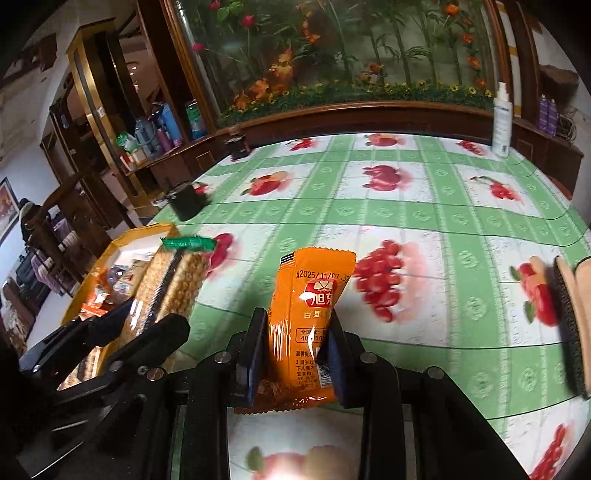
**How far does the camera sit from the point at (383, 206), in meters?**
0.272

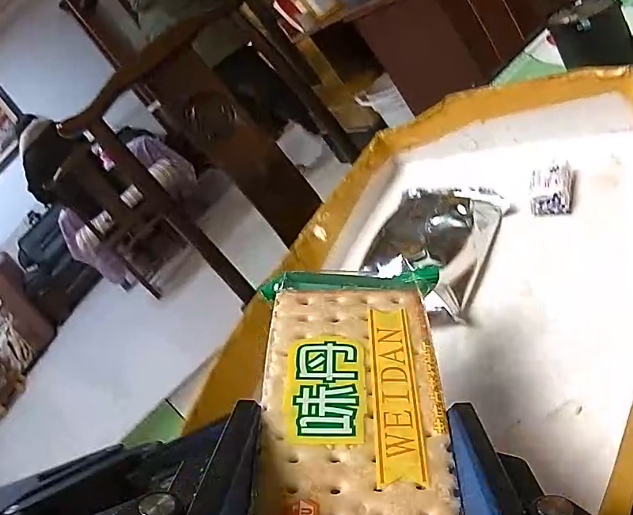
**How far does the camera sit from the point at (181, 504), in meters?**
0.078

